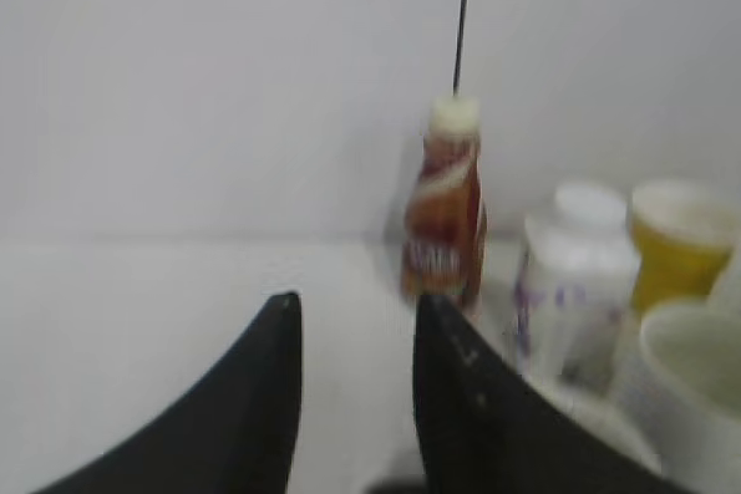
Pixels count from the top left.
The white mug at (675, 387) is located 8.5 in from the end effector's fingertips.
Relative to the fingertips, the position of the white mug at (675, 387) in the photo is lower.
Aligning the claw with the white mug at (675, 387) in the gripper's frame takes 5.6 in right and 4.4 in down.
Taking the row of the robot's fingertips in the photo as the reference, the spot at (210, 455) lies below it.
